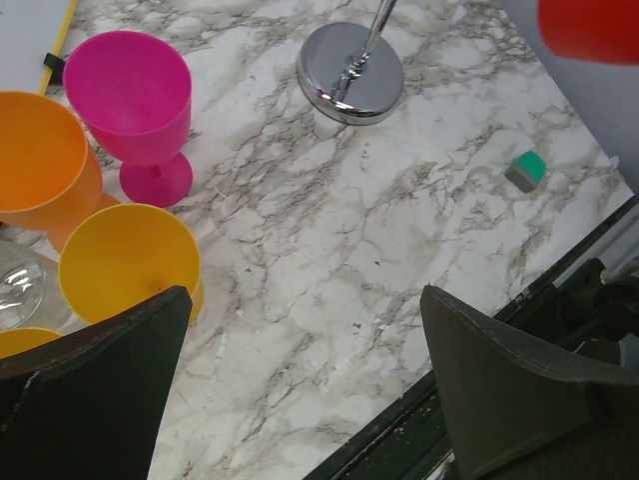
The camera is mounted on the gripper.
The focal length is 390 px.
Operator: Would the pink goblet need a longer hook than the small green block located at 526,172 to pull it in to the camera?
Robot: No
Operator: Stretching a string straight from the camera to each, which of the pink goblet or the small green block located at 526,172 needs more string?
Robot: The small green block
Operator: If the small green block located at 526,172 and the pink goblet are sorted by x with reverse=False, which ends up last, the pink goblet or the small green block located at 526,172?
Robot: The small green block
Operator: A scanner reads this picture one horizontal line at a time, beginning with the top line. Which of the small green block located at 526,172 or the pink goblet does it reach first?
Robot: The pink goblet
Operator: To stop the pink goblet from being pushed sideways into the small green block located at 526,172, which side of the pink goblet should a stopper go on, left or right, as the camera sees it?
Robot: Right
